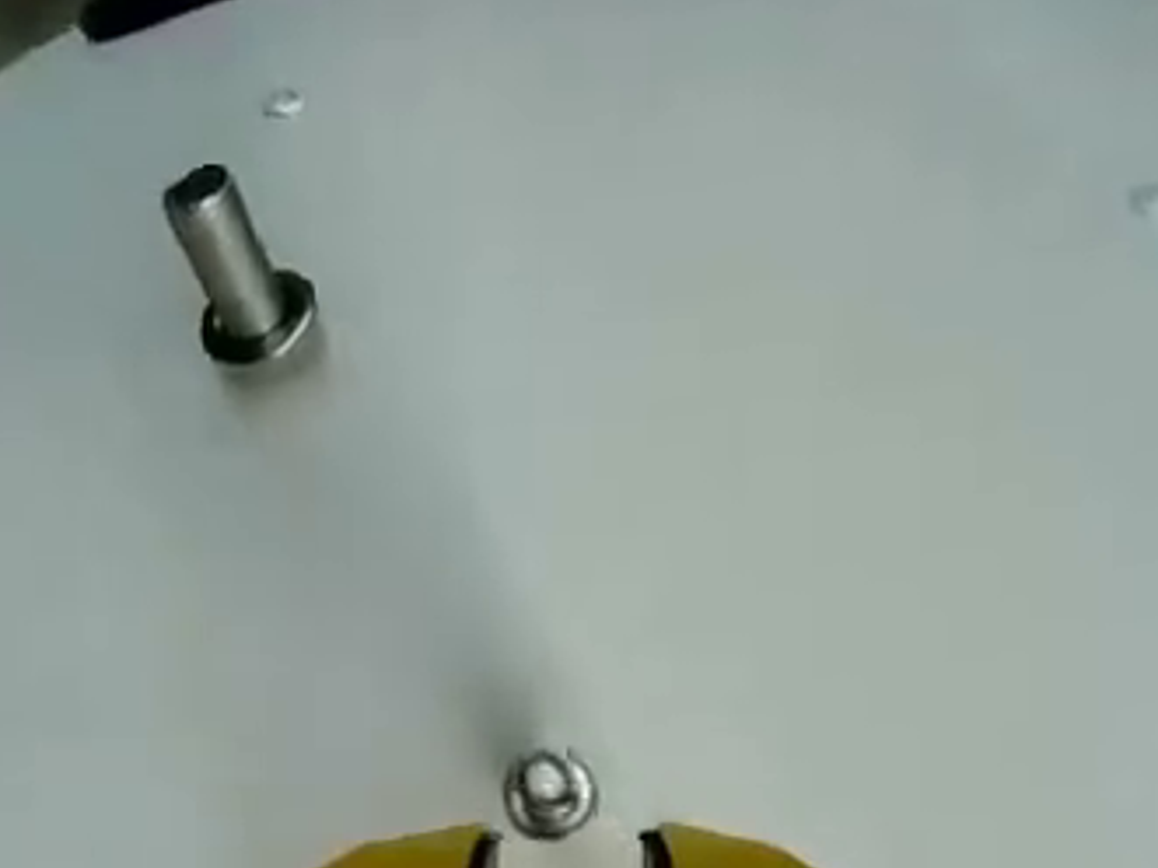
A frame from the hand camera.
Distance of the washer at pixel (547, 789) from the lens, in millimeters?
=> Approximately 158 millimeters
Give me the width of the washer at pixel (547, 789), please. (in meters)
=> Approximately 0.020 meters
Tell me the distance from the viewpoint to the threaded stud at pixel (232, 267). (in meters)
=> Approximately 0.172 meters
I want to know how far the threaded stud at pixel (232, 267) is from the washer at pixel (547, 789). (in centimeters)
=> Approximately 14.9 centimeters
